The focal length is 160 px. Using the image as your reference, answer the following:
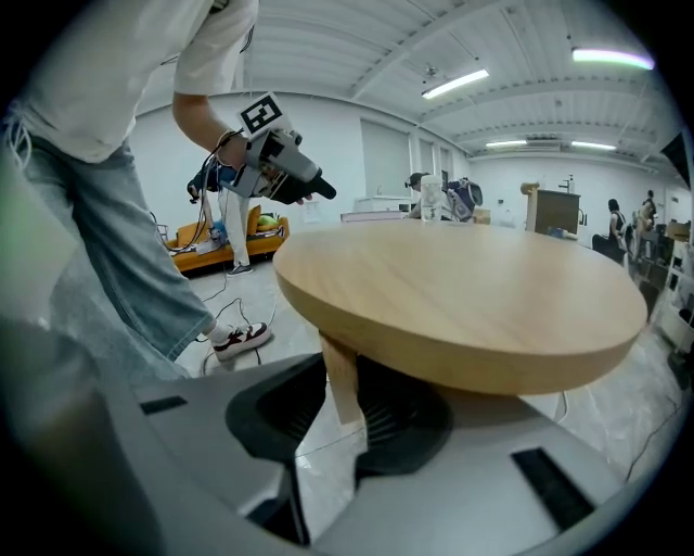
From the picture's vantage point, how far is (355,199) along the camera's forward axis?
292.9cm

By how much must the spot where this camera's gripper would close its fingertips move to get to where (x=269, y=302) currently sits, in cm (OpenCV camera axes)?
(-50.7, 14.9, 95.1)

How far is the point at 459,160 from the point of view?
4039 millimetres

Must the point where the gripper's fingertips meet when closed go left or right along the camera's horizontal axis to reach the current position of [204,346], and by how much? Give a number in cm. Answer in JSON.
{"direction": "left", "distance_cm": 67.7}

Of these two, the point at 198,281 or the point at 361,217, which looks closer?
the point at 361,217

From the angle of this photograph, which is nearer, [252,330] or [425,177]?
[425,177]

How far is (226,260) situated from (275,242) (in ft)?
2.349

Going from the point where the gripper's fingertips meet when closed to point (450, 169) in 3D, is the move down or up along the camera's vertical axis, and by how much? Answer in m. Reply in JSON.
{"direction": "up", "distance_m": 3.274}

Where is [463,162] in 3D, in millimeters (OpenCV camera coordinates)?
(3991, -3705, 4146)

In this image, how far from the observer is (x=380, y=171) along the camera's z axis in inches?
124.91

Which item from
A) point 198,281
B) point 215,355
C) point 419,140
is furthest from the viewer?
point 419,140

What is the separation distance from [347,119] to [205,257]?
3363mm

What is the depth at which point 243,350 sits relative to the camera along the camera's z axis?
60.5 centimetres

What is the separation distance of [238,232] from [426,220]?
1833mm

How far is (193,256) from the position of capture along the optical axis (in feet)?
5.470

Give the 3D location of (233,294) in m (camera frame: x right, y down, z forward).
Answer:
(-0.907, 0.179, 1.188)

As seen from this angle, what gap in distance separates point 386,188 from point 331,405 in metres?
3.868

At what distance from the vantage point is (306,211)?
2.566m

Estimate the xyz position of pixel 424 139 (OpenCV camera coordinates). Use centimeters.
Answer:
(212.5, -354.0, 337.9)

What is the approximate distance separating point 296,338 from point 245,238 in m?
1.517

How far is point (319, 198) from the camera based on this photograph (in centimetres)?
262.1

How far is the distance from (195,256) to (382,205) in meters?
2.900

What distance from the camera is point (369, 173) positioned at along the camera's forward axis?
10.051 feet

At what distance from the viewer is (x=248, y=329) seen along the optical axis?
2.064ft

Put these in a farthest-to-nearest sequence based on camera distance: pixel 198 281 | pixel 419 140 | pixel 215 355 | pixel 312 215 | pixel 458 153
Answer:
pixel 458 153 → pixel 419 140 → pixel 312 215 → pixel 198 281 → pixel 215 355

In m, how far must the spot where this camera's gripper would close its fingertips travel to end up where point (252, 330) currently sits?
0.688
